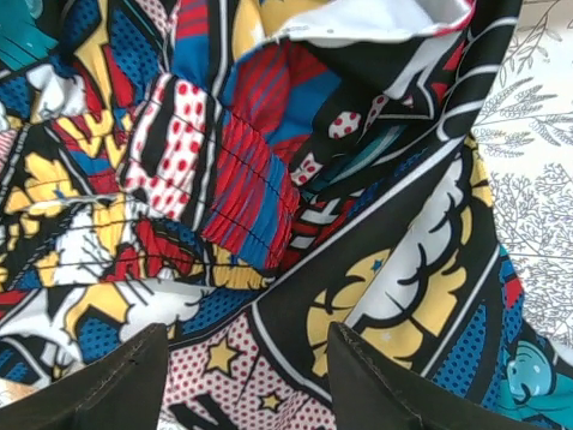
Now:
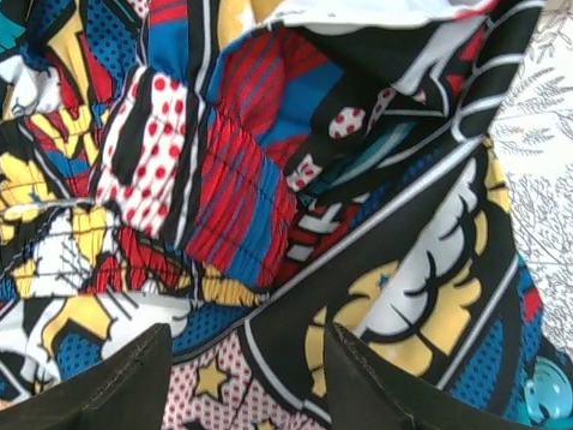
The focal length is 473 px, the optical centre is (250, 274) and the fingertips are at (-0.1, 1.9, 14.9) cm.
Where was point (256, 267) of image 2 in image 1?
[264, 251]
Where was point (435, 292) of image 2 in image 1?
[426, 280]
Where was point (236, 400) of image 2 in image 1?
[244, 375]
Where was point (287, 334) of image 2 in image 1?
[290, 314]
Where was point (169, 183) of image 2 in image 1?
[189, 174]
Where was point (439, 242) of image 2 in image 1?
[429, 234]
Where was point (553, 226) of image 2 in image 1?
[533, 221]
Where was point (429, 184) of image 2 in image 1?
[417, 179]
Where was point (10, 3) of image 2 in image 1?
[46, 18]
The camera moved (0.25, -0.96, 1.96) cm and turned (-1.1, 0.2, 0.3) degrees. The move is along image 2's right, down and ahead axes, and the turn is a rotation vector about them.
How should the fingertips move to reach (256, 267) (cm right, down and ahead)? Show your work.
Same point in image 1: (264, 251)
Lens distortion: small
With the camera's turn undone = (264, 251) rotated by (1.1, -0.2, -0.3) degrees = (262, 242)
Parallax in y = 242 − 267 = -25 px
Pixels from centre = 242 − 274 = -32 px
Depth = (focal length × move down − pixels from centre × move ahead) ÷ parallax = (473 × (-0.96) − (-32) × 1.96) ÷ (-25) = (-454.08 − (-62.72)) ÷ (-25) = -391.36 ÷ (-25) = 15.7 cm
Right of the camera = (x − centre x) × depth ÷ focal length = (256 − 250) × 15.7 ÷ 473 = 0.2 cm
Down from the camera = (y − centre y) × depth ÷ focal length = (267 − 274) × 15.7 ÷ 473 = -0.2 cm
From the fingertips = (right, down, depth) − fingertips = (0.2, -0.2, 15.7) − (-0.1, 1.9, 14.9) = (0.3, -2.1, 0.8) cm
Between the fingers? no
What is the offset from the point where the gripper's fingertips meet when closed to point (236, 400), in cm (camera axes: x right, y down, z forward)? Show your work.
Same point in image 1: (244, 375)
Lens distortion: small
With the camera's turn undone = (244, 375) rotated by (1.1, -0.2, -0.3) degrees = (243, 366)
Parallax in y = 366 − 400 = -34 px
Pixels from centre = 366 − 274 = 92 px
Depth = (focal length × move down − pixels from centre × move ahead) ÷ parallax = (473 × (-0.96) − 92 × 1.96) ÷ (-34) = (-454.08 − 180.32) ÷ (-34) = -634.4 ÷ (-34) = 18.7 cm
Right of the camera = (x − centre x) × depth ÷ focal length = (236 − 250) × 18.7 ÷ 473 = -0.6 cm
Down from the camera = (y − centre y) × depth ÷ focal length = (400 − 274) × 18.7 ÷ 473 = 5.0 cm
From the fingertips = (right, down, depth) − fingertips = (-0.6, 5.0, 18.7) − (-0.1, 1.9, 14.9) = (-0.5, 3.1, 3.8) cm
Between the fingers? no
